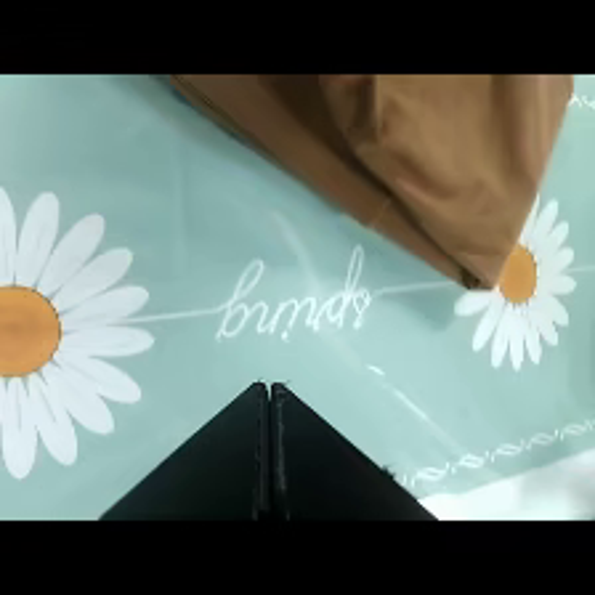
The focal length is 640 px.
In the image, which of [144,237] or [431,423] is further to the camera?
[431,423]

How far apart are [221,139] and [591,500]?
380mm

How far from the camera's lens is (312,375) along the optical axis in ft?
1.14

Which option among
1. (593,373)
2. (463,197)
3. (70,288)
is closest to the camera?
(70,288)

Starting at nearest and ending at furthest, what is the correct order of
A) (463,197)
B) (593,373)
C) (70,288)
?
(70,288) < (463,197) < (593,373)

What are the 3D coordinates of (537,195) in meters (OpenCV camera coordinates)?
(0.178, -0.077, 0.436)

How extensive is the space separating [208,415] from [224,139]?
0.14 meters

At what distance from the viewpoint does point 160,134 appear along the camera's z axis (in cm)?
30.2

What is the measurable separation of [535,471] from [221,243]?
0.925 feet

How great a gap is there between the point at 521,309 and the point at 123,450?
0.28 meters

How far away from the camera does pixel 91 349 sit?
288 millimetres

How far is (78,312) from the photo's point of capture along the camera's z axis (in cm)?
28.5

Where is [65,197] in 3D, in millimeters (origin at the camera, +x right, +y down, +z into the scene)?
(-93, -48, 281)

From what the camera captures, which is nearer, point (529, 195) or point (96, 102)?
point (96, 102)

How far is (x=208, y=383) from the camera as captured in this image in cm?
31.7

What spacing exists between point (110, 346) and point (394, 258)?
0.569ft

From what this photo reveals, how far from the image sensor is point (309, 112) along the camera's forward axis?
13.44 inches

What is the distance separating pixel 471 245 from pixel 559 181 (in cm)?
11.7

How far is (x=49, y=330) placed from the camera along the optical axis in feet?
0.91

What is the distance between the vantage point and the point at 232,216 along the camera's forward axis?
322mm

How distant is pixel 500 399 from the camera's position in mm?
423

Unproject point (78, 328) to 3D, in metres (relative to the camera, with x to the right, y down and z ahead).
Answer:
(-0.089, 0.009, 0.285)

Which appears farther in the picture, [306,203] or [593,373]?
[593,373]
